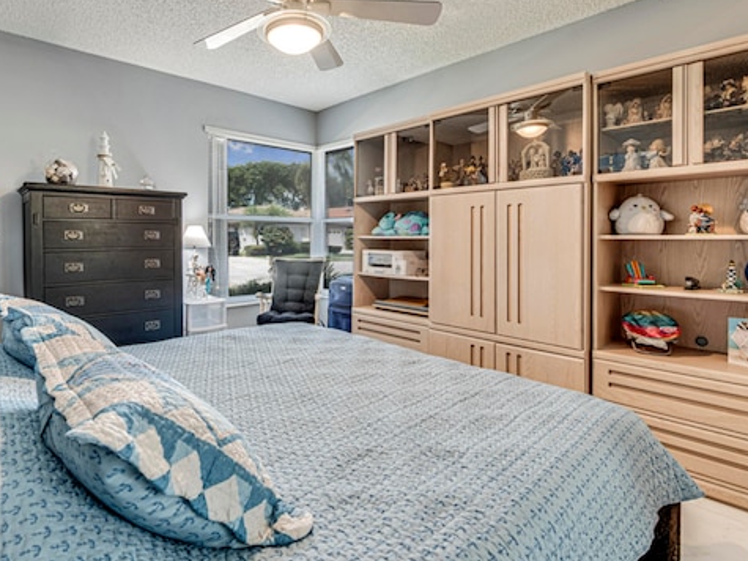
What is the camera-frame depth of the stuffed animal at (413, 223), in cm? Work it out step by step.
Edges: (394, 223), (428, 223)
Real size across the line of sight ≈ 27.9 cm
Apparent size = 428 - 394 = 34 px
Focal length ≈ 450 px
Depth = focal length · real size / apparent size = 450 · 27.9 / 34 = 369.3 cm
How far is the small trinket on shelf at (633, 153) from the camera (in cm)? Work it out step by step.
Edges: (629, 138), (632, 171)
Real size across the line of sight ≈ 18.4 cm
Apparent size = √((632 - 629)² + (171 - 138)²) = 33 px
Depth = focal length · real size / apparent size = 450 · 18.4 / 33 = 250.9 cm
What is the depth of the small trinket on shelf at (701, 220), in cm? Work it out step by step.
Edges: (702, 203), (702, 233)
Real size across the line of sight ≈ 16.2 cm
Apparent size = 233 - 203 = 30 px
Depth = focal length · real size / apparent size = 450 · 16.2 / 30 = 243.0 cm
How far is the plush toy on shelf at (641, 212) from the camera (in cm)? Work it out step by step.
Edges: (608, 215), (674, 216)
Real size across the line of sight ≈ 37.8 cm
Apparent size = √((674 - 608)² + (216 - 215)²) = 66 px
Depth = focal length · real size / apparent size = 450 · 37.8 / 66 = 257.7 cm
